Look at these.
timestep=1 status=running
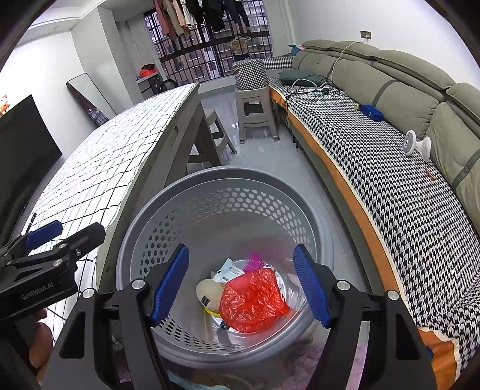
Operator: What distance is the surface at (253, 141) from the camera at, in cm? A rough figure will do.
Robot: Approximately 167 cm
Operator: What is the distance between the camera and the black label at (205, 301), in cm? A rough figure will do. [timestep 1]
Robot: Approximately 34 cm
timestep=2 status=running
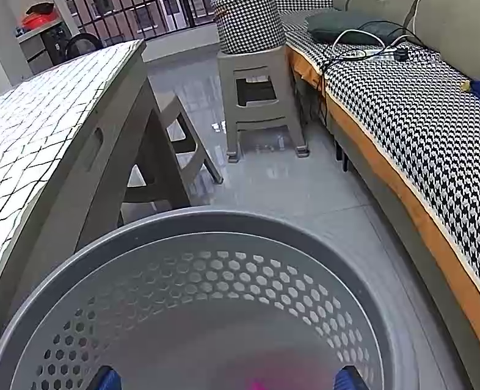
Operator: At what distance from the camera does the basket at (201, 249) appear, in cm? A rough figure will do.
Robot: Approximately 29 cm
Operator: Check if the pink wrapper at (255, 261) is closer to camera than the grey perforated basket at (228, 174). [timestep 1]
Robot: No
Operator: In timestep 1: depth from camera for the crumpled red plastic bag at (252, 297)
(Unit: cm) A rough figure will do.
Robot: Approximately 29 cm
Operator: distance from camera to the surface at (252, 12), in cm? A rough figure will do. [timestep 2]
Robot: Approximately 141 cm
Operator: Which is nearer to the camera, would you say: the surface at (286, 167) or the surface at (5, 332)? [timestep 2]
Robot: The surface at (5, 332)
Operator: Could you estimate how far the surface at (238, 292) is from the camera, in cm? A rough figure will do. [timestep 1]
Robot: Approximately 30 cm
